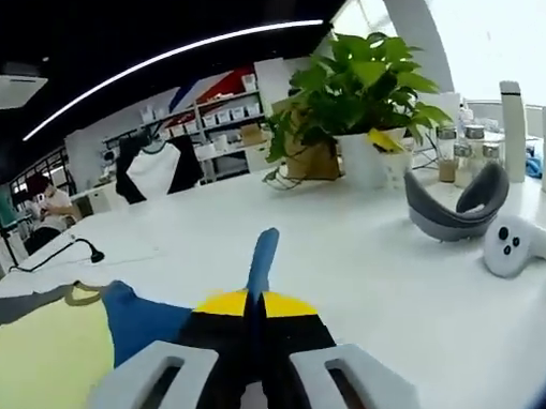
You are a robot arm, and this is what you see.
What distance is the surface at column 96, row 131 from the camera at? About 442.5 centimeters.
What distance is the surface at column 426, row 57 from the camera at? About 147.9 centimeters.
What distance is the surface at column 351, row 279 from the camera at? About 23.7 centimeters.
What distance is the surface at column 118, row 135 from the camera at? About 455.2 centimeters.
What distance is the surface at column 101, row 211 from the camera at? About 276.0 centimeters.
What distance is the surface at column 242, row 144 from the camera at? About 301.0 centimeters.
